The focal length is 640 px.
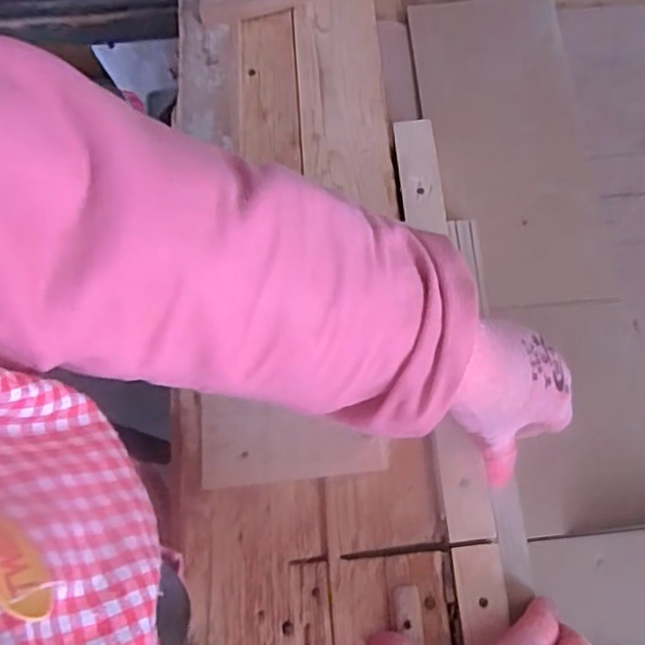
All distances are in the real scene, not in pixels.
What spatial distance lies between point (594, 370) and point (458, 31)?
1.112 ft

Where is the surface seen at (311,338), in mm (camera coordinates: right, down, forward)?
(-3, 8, 293)

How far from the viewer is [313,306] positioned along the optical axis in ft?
0.939

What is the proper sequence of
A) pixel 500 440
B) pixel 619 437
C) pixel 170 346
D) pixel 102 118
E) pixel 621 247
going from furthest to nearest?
pixel 621 247 → pixel 619 437 → pixel 500 440 → pixel 170 346 → pixel 102 118

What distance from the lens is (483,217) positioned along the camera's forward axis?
52.8 cm

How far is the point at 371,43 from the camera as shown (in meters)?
0.596

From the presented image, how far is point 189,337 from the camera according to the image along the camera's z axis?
26.8 cm

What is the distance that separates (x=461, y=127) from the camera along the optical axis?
55.8 cm

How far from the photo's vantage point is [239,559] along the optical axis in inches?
16.76

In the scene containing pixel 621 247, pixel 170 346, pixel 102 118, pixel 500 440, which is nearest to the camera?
pixel 102 118

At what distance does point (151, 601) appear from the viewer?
0.746 ft

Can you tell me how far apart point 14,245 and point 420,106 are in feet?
1.374

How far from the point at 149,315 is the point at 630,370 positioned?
1.246 feet

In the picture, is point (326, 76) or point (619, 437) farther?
point (326, 76)

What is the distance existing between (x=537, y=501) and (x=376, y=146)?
31.0 cm

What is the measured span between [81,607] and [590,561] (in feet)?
1.158

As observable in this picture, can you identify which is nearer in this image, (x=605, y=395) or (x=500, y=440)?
(x=500, y=440)

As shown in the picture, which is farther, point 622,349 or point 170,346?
point 622,349

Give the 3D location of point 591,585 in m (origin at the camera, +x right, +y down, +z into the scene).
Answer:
(0.189, 0.185, 0.418)

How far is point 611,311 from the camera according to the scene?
49.2 cm

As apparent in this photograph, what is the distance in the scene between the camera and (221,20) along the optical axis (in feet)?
1.965

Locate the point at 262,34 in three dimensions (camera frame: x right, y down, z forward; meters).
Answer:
(-0.049, -0.253, 0.604)

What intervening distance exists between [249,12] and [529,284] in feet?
1.137
